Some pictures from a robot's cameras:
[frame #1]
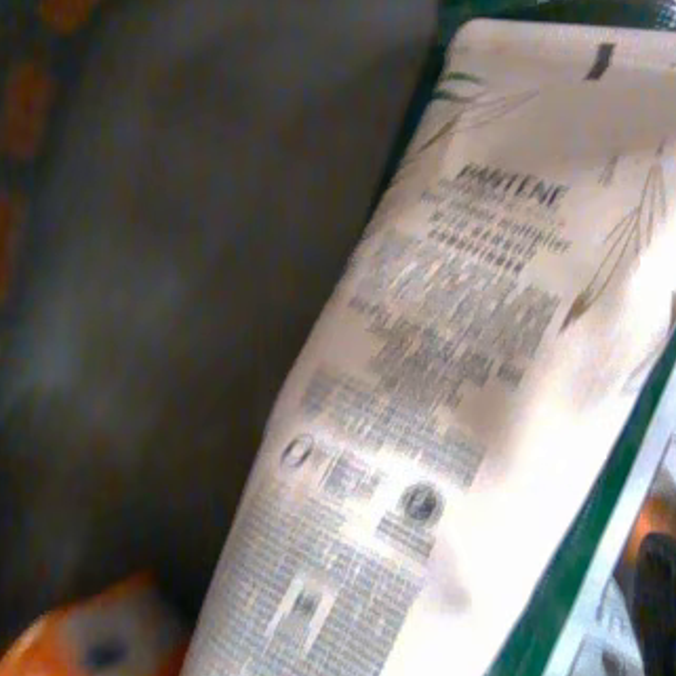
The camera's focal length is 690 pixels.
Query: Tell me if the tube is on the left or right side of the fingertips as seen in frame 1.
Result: right
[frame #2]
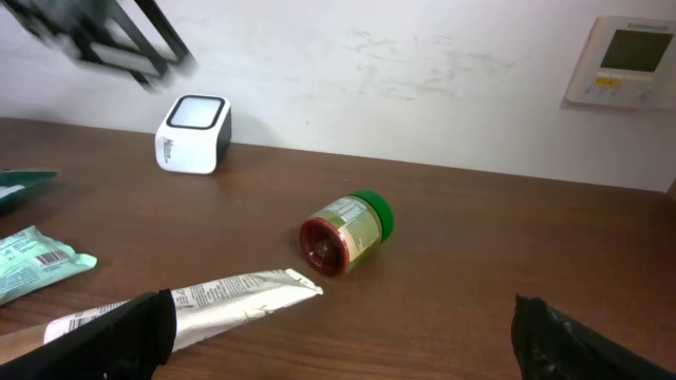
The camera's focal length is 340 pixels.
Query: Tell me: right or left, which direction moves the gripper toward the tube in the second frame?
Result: left
